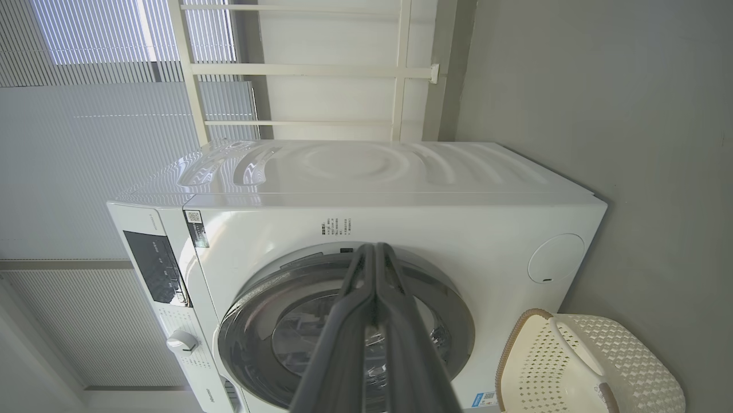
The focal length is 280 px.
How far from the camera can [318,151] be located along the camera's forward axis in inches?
24.17

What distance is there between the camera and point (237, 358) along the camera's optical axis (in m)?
0.472

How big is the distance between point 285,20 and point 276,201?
0.772 metres

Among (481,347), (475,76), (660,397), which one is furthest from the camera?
(475,76)

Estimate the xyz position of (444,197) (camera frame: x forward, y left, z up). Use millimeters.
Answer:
(428, -118, 11)

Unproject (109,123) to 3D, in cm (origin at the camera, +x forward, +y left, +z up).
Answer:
(99.9, 94.9, 30.1)

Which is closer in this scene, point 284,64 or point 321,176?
point 321,176

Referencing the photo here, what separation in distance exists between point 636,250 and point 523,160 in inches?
10.15

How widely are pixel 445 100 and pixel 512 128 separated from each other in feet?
0.954

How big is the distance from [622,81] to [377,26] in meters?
0.734

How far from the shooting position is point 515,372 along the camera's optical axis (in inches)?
21.77

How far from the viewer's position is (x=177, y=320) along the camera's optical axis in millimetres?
476

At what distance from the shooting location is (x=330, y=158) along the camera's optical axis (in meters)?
0.575

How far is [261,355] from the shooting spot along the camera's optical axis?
1.668 feet

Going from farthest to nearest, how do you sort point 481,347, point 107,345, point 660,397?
1. point 107,345
2. point 481,347
3. point 660,397

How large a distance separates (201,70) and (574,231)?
3.462 ft

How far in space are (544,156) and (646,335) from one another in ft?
1.142

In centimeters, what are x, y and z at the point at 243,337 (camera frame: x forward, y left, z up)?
(46.5, 20.6, -22.3)

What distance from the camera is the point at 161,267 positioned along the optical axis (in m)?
0.430

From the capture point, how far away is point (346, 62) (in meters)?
0.952

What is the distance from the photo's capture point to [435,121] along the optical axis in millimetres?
958

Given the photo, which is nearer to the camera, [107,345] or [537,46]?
[537,46]

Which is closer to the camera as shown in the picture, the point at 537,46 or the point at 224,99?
the point at 537,46
